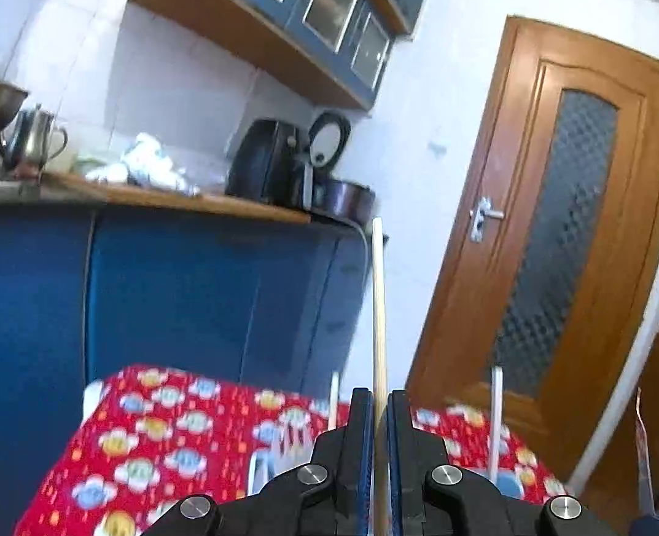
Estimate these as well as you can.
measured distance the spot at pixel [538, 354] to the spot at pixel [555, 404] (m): 0.2
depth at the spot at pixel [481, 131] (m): 1.4
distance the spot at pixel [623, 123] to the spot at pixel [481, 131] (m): 0.6
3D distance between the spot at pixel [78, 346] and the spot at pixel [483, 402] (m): 1.4
